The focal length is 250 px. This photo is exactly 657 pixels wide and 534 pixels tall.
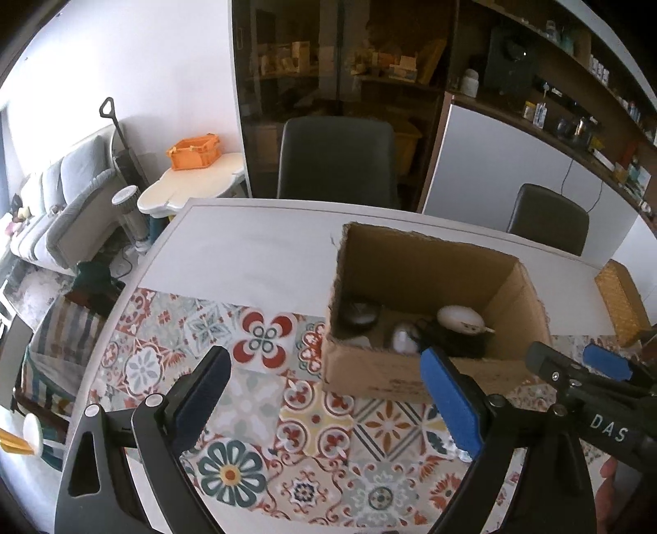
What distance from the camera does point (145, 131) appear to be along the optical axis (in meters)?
1.211

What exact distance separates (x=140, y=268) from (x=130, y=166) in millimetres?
1409

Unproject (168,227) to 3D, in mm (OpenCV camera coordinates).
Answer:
(-373, -122, 504)

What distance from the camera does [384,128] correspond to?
69.8 centimetres

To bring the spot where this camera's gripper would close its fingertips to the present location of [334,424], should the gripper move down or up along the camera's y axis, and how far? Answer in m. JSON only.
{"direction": "down", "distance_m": 0.143}

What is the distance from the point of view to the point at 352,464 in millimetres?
239

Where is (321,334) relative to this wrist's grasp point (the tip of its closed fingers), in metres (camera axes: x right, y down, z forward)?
(-0.006, 0.043, 0.224)

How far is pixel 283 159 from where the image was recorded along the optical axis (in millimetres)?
759

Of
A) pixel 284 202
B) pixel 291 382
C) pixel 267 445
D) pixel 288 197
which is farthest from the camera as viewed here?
pixel 288 197

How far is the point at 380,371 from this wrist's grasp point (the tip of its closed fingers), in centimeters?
10.1

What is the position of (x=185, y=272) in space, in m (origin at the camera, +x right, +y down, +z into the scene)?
(-0.263, -0.013, 0.421)

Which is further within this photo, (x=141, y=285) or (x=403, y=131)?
(x=403, y=131)

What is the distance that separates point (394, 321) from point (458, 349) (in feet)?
0.340

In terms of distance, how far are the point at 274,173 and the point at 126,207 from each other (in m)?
0.895

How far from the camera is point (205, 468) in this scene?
22.2 cm

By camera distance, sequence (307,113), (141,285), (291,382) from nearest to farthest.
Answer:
(291,382) → (141,285) → (307,113)

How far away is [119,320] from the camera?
13.56 inches

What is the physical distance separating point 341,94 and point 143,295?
98.5cm

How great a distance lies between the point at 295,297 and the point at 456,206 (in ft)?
2.949

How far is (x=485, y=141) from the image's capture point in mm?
707

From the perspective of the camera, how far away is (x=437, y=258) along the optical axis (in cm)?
27.9

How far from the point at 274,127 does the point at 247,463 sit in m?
1.181

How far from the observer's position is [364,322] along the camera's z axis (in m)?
0.327

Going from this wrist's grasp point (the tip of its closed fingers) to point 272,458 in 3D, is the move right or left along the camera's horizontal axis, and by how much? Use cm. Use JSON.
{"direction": "left", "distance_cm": 6.4}

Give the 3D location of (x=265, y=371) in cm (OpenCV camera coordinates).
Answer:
(-8.0, 12.3, 31.5)

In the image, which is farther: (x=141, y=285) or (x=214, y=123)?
(x=214, y=123)

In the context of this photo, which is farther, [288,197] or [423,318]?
[288,197]
